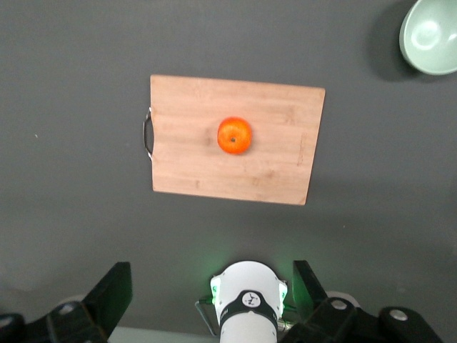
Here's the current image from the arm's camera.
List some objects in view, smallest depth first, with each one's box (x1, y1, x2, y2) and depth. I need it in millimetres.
1. light green bowl: [399, 0, 457, 75], 480 mm
2. orange fruit: [217, 116, 252, 154], 493 mm
3. wooden cutting board: [151, 75, 325, 204], 541 mm

